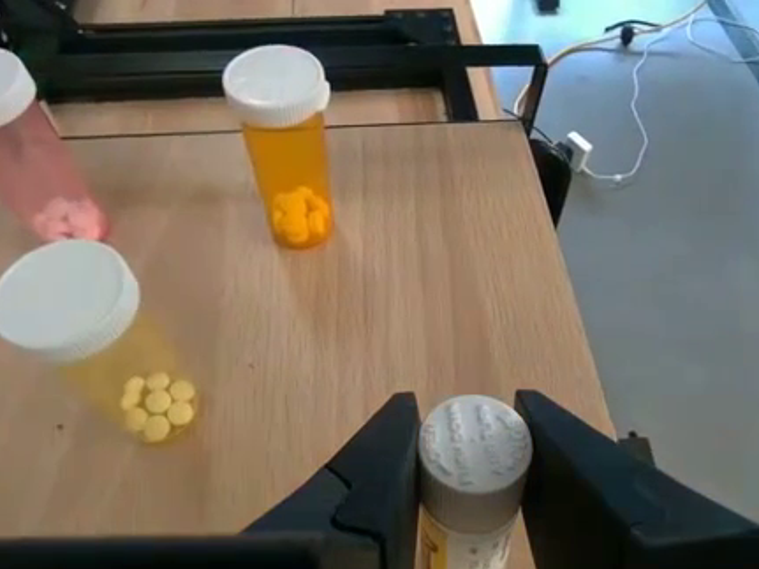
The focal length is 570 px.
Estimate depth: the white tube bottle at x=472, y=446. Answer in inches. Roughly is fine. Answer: 3 inches.
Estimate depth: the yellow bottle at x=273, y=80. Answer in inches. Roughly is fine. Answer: 6 inches.
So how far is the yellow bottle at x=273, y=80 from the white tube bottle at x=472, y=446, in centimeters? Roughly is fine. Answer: 11 centimeters.
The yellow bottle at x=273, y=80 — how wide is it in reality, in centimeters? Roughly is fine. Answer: 2 centimeters.
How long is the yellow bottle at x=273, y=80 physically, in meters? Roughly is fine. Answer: 0.06 meters.
